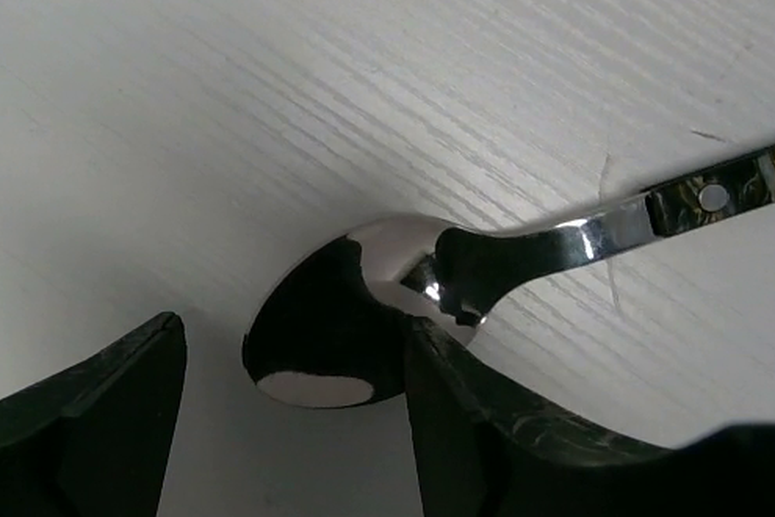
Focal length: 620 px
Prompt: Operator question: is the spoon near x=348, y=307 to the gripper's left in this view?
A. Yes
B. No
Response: B.

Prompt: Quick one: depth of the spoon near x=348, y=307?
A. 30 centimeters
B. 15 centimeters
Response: B.

